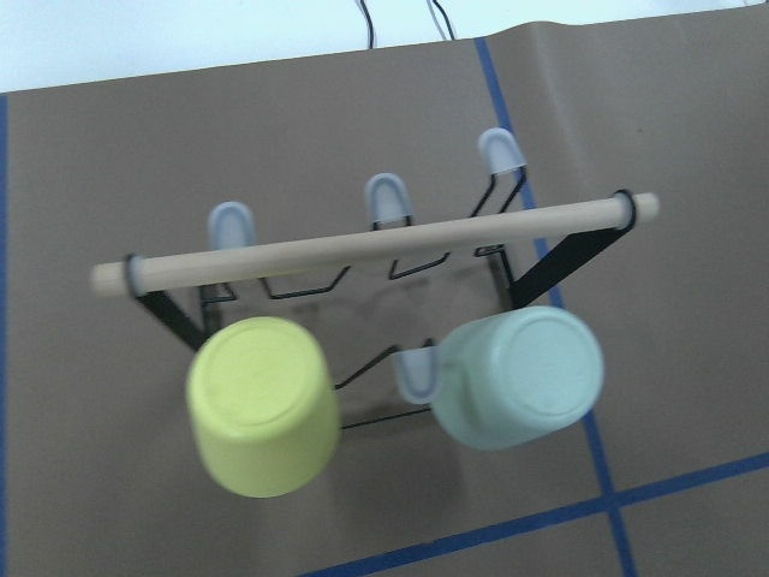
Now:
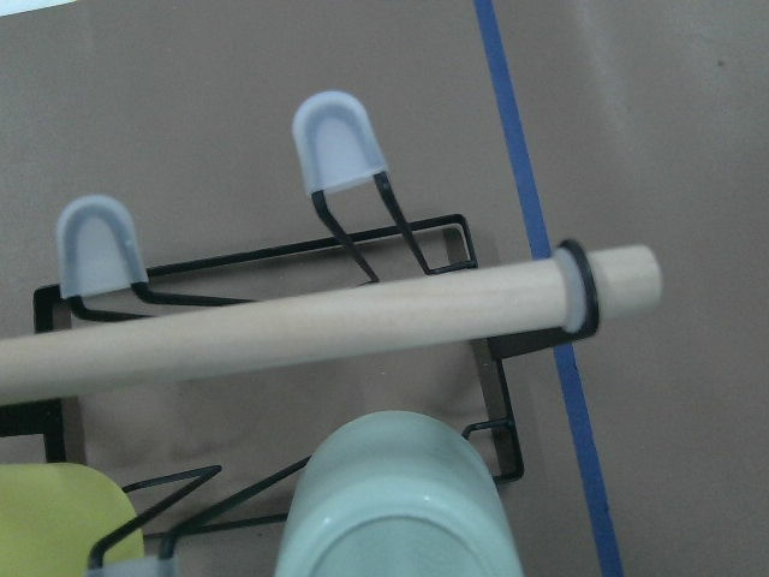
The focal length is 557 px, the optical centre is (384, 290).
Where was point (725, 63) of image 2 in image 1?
[642, 130]
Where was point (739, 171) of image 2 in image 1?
[656, 197]
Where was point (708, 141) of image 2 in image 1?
[636, 178]
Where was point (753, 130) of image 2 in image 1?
[662, 172]
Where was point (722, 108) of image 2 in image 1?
[643, 158]
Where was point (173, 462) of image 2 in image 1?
hidden
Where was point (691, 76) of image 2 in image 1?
[623, 137]
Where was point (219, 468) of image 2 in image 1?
hidden
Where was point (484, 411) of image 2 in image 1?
hidden
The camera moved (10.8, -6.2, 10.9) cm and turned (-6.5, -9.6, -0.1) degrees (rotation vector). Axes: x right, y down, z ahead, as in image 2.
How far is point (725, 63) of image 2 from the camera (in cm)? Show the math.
Same point in image 1: (642, 130)
Lens distortion: small
Corrected for the turn = (642, 130) rotated by (6.5, 9.6, 0.1) degrees = (782, 39)
Shift in x = 782 − 725 = 57 px
Pixels from centre = 782 − 384 = 398 px
Depth = (focal length × move right − pixels from centre × move ahead) / shift = (557 × 10.8 − 398 × 10.9) / 57 = (6015.6 − 4338.2) / 57 = 1677.4 / 57 = 29.4 cm
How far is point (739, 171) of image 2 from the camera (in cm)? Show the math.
Same point in image 1: (656, 197)
Lens distortion: small
Corrected for the turn = (656, 197) rotated by (6.5, 9.6, 0.1) degrees = (794, 117)
Shift in x = 794 − 739 = 55 px
Pixels from centre = 794 − 384 = 410 px
Depth = (focal length × move right − pixels from centre × move ahead) / shift = (557 × 10.8 − 410 × 10.9) / 55 = (6015.6 − 4469) / 55 = 1546.6 / 55 = 28.1 cm
